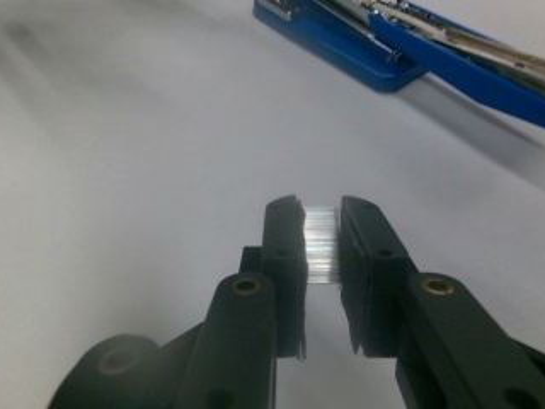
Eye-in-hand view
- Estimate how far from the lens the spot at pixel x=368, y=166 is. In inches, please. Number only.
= 7
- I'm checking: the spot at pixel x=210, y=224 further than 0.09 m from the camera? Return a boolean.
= True
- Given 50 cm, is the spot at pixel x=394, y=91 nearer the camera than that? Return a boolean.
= True
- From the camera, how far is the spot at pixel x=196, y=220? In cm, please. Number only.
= 17
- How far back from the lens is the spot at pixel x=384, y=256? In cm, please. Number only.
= 7
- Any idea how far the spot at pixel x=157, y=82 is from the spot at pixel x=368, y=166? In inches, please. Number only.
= 6
